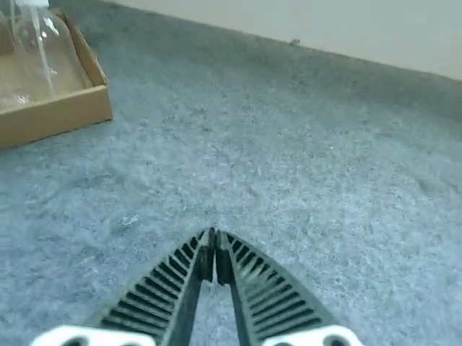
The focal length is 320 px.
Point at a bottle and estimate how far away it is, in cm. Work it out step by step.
Position in the image: (44, 40)
Edge pixels: (22, 54), (70, 36)
Span in pixels = sqrt((70 - 22)**2 + (54 - 36)**2) = 51 px
Actual span ~ 4.2 cm
Depth = focal length * actual span / span in pixels = 320 * 4.2 / 51 = 26.4 cm
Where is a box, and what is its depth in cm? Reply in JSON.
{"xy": [39, 120], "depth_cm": 28.7}
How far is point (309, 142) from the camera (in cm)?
34.3
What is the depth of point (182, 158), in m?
0.31
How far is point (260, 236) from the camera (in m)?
0.27
